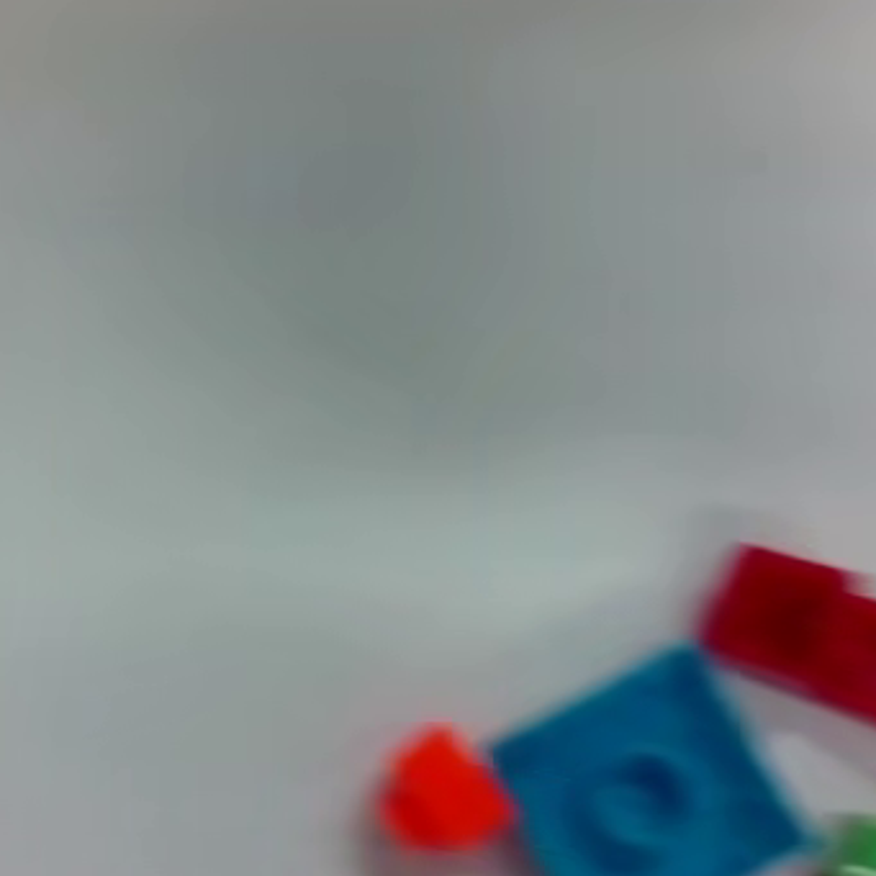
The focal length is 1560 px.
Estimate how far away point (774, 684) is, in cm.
21.7
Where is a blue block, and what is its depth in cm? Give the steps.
Location: (643, 789)
Opposite edges: (537, 860), (745, 741)
Size in the image = √((745 − 537)² + (860 − 741)²) = 240 px
Real size ≈ 3.1 cm
Depth = focal length × real size / size in the image = 1560 × 3.1 / 240 = 20.1 cm
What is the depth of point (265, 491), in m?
0.232
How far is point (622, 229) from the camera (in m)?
0.233
